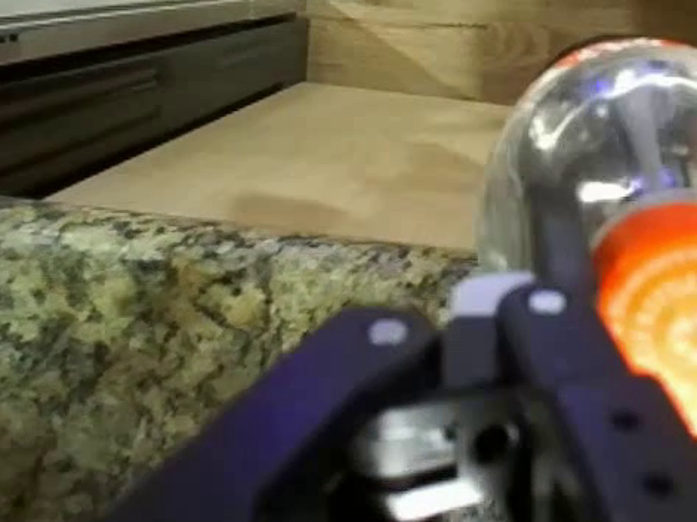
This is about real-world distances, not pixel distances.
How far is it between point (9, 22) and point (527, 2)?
76.2 cm

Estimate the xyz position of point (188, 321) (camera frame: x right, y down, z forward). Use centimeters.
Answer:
(-6.3, 2.3, 45.2)

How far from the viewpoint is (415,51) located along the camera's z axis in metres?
1.25

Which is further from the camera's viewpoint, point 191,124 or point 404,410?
point 191,124

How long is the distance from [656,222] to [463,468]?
4.8cm

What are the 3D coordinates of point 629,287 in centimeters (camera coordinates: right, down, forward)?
(3.8, 0.4, 14.4)

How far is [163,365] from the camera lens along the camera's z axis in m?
0.46

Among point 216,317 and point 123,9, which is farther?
point 123,9

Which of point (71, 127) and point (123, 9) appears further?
point (123, 9)

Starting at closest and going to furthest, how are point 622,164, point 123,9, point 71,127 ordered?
point 622,164, point 71,127, point 123,9

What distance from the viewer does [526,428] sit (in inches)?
4.43

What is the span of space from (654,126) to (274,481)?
105mm

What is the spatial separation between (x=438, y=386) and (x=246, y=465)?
28 mm

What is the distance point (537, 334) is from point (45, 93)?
532mm

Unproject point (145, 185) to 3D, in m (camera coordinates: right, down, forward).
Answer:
(-0.112, -0.043, 0.629)

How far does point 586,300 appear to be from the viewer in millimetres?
130

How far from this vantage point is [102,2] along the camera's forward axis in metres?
0.72

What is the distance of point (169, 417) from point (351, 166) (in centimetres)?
31.7

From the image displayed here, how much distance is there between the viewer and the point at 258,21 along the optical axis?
3.405 ft

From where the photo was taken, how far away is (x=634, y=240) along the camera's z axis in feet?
0.48

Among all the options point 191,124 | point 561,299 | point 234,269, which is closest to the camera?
point 561,299

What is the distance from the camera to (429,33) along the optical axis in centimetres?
124.0

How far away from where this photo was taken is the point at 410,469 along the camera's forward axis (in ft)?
0.39
